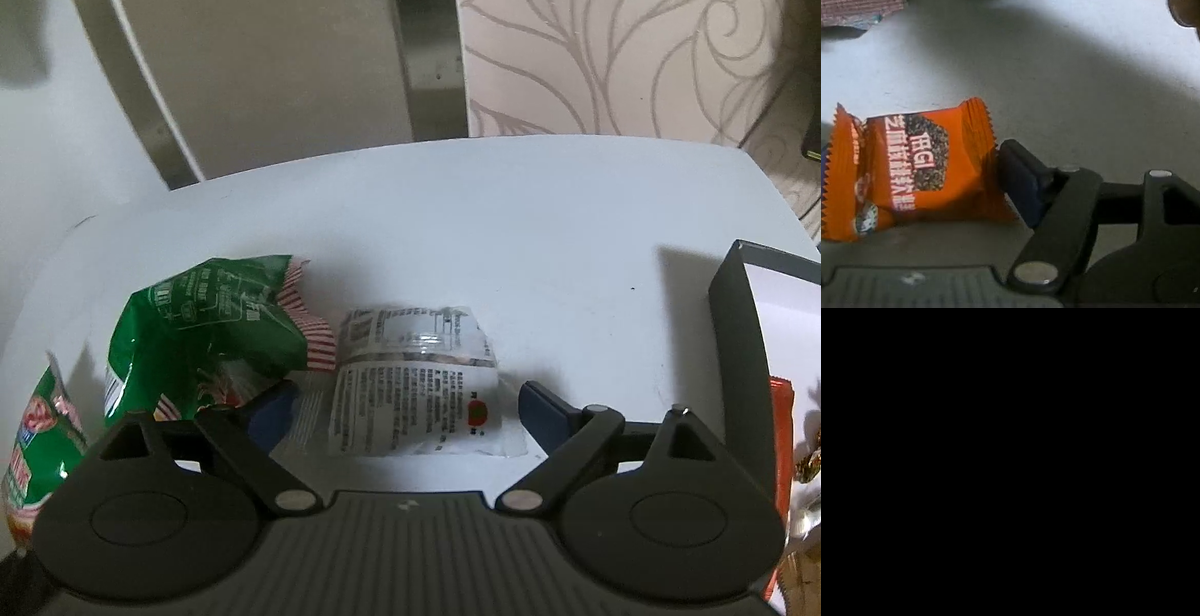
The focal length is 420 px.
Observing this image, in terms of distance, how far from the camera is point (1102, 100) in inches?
8.03

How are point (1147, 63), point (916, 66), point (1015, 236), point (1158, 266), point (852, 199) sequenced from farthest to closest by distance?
point (1147, 63) > point (916, 66) > point (1015, 236) > point (852, 199) > point (1158, 266)

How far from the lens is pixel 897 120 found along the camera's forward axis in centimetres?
14.6

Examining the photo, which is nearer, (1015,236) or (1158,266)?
(1158,266)

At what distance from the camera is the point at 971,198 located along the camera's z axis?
14.0 centimetres

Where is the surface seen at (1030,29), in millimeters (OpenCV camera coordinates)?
(13, -70, 229)

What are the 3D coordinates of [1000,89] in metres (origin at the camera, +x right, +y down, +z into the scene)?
(-0.005, -0.031, 0.198)

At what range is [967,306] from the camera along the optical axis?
0.196 feet

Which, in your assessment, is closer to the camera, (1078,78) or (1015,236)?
(1015,236)

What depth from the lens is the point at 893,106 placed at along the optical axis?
7.15 inches

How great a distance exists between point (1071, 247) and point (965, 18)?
18.0 centimetres

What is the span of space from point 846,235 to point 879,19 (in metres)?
0.128

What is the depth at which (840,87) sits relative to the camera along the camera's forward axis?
0.600 feet

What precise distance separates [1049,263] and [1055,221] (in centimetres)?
1.5

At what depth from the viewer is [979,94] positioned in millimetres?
194

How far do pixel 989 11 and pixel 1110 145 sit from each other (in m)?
0.107

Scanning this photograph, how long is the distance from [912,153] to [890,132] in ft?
0.038

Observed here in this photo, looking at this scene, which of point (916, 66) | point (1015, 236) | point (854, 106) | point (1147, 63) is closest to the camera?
point (1015, 236)

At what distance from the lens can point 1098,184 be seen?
0.102 metres

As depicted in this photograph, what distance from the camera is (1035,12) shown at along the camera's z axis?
239 millimetres

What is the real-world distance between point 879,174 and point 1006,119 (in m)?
0.071

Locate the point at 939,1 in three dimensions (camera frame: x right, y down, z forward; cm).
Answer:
(-4.1, -9.0, 23.3)

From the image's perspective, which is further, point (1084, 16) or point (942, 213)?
point (1084, 16)
